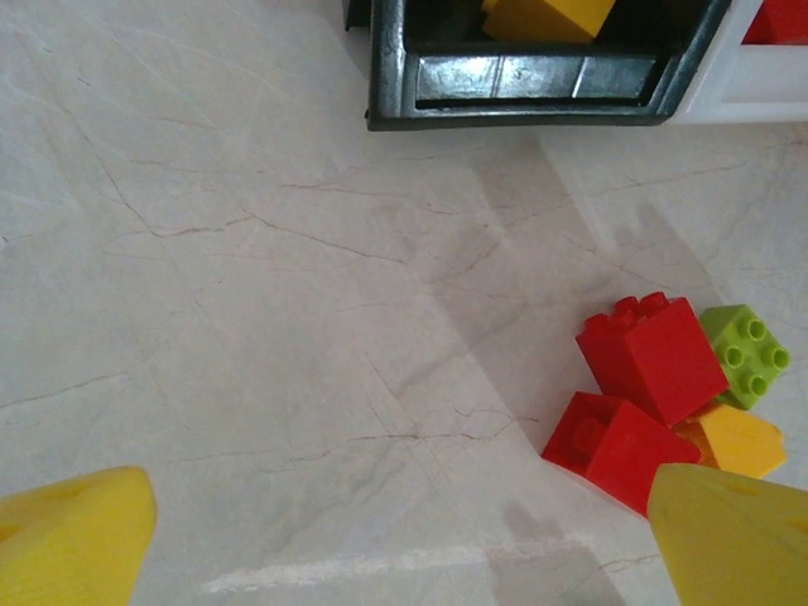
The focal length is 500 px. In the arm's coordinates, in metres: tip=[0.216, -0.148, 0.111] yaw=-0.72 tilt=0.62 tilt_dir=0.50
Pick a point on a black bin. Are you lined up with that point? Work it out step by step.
Black bin: at (537, 78)
Where the gripper would land if it went straight down: (338, 431)
Gap right in the picture ≈ 0.063 m
Gap up in the picture ≈ 0.122 m
Picture right, in the arm's axes = (cos(yaw), sin(yaw)) = (cos(-0.72), sin(-0.72)) = (0.752, -0.659)
Picture up, in the arm's axes = (-sin(yaw), cos(yaw)) = (0.659, 0.752)
Move = gap right × picture right + gap up × picture up = 0.063 × (0.752, -0.659) + 0.122 × (0.659, 0.752) = (0.128, 0.050) m
Target = tip + move = (0.216, -0.148) + (0.128, 0.050) = (0.344, -0.098) m
Length of the move = √(0.128² + 0.050²) = 0.137 m
Lined up (within 0.02 m)? 0.137 ≥ 0.02, so no
